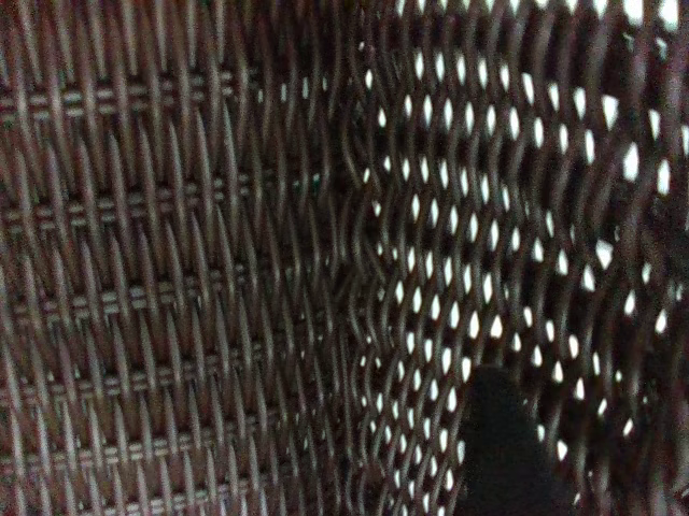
Operator: What's nearer the camera in this picture, the spot at x=518, y=404 or the spot at x=251, y=415?
(1) the spot at x=518, y=404 (2) the spot at x=251, y=415
Robot: 1
Operator: Roughly how much farther back than the spot at x=523, y=421 is the spot at x=221, y=445?
(1) 12.8cm (2) 7.9cm
Robot: 1
Operator: please estimate depth for the spot at x=280, y=432
(1) 14.2cm (2) 39.9cm (3) 23.8cm (4) 66.8cm
Robot: 3
Operator: The spot at x=227, y=485 from the spot at x=523, y=421, distance?
(1) 16.1cm (2) 35.0cm
Robot: 1
Operator: What's the range from the camera to the spot at x=156, y=400?
(1) 22.2cm (2) 48.4cm (3) 105.7cm
Robot: 1
